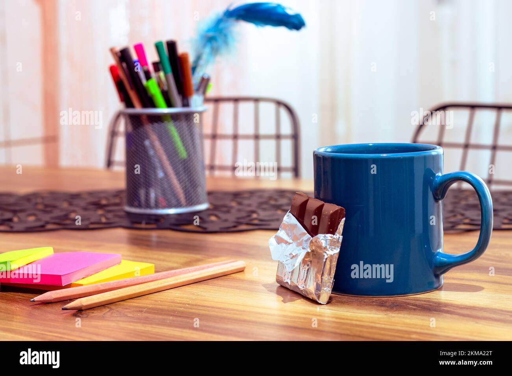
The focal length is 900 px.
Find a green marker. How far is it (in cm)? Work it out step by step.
Location: (167, 118)
Edge pixels: (149, 79), (184, 158)
Size in pixels = sqrt((184 - 149)^2 + (158 - 79)^2) = 86 px
Physical size: about 8.6 cm
Depth = focal length * physical size / size in pixels = 900 * 8.6 / 86 = 90.0 cm
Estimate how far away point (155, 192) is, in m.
0.905
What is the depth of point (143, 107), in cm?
90.0
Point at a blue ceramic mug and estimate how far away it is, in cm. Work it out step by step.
Location: (393, 216)
Edge pixels: (355, 144), (433, 289)
Size in pixels = sqrt((433 - 355)^2 + (289 - 144)^2) = 165 px
Physical size: about 10.7 cm
Depth = focal length * physical size / size in pixels = 900 * 10.7 / 165 = 58.4 cm
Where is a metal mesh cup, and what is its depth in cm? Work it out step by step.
Location: (164, 161)
Edge pixels: (162, 109), (167, 213)
Size in pixels = sqrt((167 - 162)^2 + (213 - 109)^2) = 104 px
Physical size: about 10.5 cm
Depth = focal length * physical size / size in pixels = 900 * 10.5 / 104 = 90.9 cm
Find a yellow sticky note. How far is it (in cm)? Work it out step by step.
Location: (117, 273)
Edge pixels: (68, 285), (154, 265)
Size in pixels = sqrt((154 - 68)^2 + (285 - 265)^2) = 88 px
Physical size: about 6.1 cm
Depth = focal length * physical size / size in pixels = 900 * 6.1 / 88 = 62.4 cm
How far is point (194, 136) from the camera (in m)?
0.917
